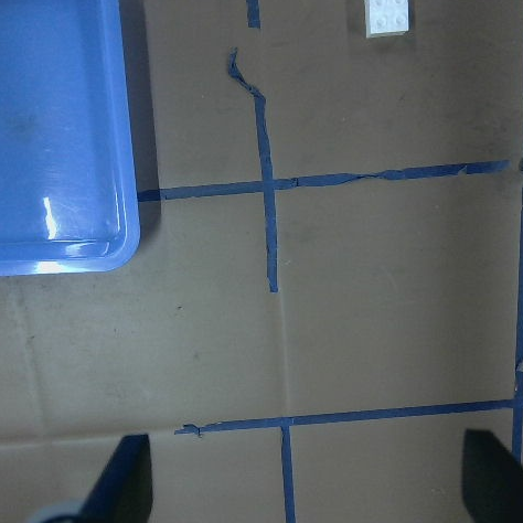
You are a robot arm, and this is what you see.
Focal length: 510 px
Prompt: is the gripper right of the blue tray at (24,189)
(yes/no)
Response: Yes.

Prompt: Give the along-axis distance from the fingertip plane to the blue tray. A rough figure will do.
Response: 32 centimeters.

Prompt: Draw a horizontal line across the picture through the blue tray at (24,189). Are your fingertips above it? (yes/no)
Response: No.

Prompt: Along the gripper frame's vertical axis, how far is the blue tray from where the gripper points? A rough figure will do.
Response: Up 9 centimeters.

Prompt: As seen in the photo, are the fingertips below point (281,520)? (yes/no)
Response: No.

